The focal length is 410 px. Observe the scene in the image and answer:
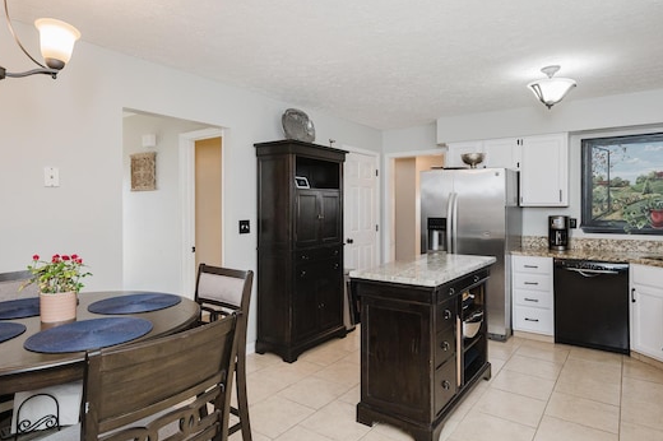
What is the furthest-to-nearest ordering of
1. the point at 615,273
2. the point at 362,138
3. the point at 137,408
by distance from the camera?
the point at 362,138 > the point at 615,273 > the point at 137,408

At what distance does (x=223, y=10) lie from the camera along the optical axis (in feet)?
7.30

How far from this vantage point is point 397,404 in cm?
241

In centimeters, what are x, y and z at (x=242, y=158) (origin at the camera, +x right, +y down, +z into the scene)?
(-80, -56, 369)

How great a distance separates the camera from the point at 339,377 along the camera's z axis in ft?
10.6

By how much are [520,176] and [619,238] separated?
1135 millimetres

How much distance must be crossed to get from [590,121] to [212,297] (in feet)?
12.8

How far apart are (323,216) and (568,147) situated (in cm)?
264

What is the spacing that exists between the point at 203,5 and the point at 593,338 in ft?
13.5

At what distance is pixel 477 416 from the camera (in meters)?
2.62

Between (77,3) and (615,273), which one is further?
(615,273)

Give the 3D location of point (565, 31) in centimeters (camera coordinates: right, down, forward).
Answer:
(143, -116, 244)

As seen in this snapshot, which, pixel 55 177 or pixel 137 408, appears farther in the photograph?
pixel 55 177

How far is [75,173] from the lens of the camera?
266 cm

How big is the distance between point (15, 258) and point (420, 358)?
7.88 feet

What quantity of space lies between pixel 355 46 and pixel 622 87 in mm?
2602

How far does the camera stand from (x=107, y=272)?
2.85 meters

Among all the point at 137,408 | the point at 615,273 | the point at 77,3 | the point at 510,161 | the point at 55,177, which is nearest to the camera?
the point at 137,408

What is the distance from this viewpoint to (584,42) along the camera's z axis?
8.54 ft

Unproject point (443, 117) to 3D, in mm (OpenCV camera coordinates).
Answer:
(1330, -1225, 4803)

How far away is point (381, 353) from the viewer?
2.46 metres

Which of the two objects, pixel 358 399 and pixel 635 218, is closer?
pixel 358 399

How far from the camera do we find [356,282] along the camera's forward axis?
253 cm
